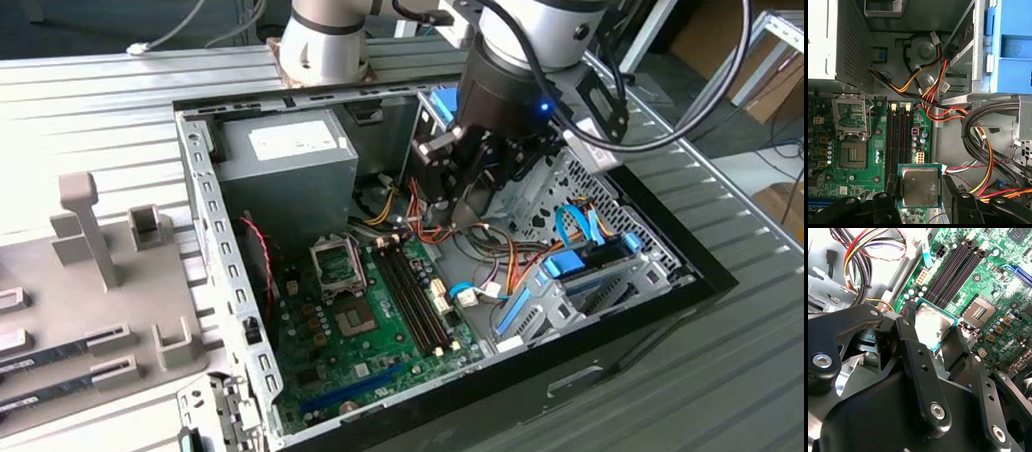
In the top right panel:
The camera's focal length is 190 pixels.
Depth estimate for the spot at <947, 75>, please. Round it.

29 cm

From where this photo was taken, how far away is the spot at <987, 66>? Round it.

14 cm

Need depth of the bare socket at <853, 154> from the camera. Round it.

28 cm

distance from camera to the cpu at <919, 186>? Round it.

15 cm

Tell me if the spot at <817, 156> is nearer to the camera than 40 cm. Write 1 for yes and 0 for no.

1

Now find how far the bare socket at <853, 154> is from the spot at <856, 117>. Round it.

6 cm

